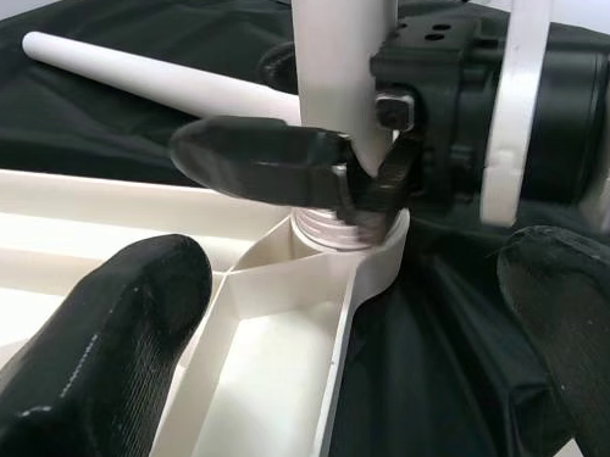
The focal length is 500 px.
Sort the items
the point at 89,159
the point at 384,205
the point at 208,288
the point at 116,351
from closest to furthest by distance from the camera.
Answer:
the point at 116,351 < the point at 208,288 < the point at 384,205 < the point at 89,159

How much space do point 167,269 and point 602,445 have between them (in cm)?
7.2

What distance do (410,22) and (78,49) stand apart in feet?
0.83

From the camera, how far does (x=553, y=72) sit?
0.401ft

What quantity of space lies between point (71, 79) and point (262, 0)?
0.18 m

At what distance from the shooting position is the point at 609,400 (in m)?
0.07

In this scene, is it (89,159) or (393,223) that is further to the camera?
(89,159)

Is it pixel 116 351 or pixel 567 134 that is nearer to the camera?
pixel 116 351

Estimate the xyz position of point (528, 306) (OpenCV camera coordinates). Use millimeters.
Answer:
(43, 15, 92)

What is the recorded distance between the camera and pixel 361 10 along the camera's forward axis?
0.14 m

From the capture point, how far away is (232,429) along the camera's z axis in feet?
0.49

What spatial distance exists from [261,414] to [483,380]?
0.07 m

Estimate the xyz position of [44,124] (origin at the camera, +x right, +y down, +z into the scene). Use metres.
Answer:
(-0.144, -0.057, 0.268)

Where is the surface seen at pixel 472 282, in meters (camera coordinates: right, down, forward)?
(0.063, 0.020, 0.181)

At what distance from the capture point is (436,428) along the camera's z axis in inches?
5.79

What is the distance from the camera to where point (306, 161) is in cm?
13.3

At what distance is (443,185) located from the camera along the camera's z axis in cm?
14.5

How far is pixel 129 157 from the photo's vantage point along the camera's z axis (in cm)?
24.4

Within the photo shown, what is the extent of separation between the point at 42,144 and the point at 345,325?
0.19m

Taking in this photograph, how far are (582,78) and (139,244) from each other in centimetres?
11.3

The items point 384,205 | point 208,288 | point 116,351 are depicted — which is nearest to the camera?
point 116,351

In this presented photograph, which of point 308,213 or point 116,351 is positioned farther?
point 308,213

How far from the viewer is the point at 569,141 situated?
0.402 feet
